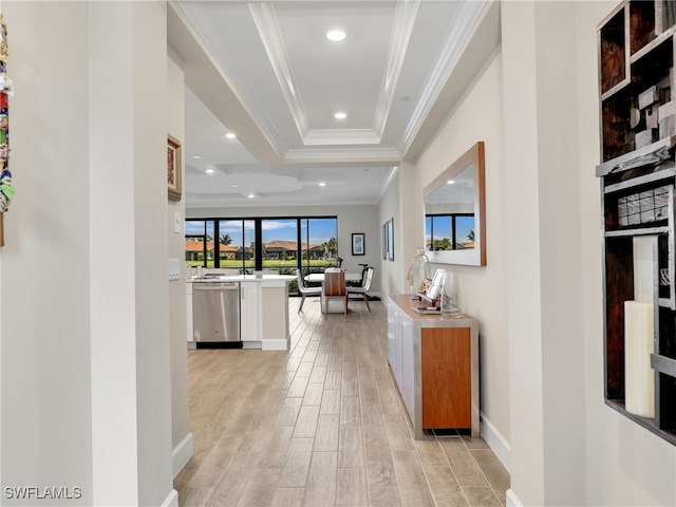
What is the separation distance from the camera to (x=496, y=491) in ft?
6.44

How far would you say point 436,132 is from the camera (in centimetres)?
384

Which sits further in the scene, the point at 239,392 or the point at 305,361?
the point at 305,361

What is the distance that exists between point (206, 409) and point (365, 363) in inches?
72.6

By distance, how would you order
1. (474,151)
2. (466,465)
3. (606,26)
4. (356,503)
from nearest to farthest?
(606,26) → (356,503) → (466,465) → (474,151)

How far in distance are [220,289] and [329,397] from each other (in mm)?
2462

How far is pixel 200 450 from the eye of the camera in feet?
7.96

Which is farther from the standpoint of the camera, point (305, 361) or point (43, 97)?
point (305, 361)

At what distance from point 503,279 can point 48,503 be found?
230 centimetres

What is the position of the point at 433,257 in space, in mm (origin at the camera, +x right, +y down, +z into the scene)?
(955, 37, 3836)

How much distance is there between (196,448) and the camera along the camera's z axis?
8.06 feet

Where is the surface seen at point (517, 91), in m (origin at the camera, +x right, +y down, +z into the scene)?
(0.78, -0.71, 1.68)

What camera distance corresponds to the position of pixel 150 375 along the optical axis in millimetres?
1643

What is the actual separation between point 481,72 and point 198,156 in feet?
14.9

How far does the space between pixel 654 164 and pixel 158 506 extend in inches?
88.4

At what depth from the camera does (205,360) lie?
4594mm

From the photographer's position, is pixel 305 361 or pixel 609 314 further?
pixel 305 361

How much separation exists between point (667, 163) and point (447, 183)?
2.37 meters

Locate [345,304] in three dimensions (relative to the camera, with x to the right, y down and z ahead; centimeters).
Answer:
(16, 101, 760)

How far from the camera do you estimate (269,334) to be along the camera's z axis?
5133 millimetres

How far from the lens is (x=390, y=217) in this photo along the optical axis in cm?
777

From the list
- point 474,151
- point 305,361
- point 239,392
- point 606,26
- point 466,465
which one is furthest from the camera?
point 305,361

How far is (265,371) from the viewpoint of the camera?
4.13 meters
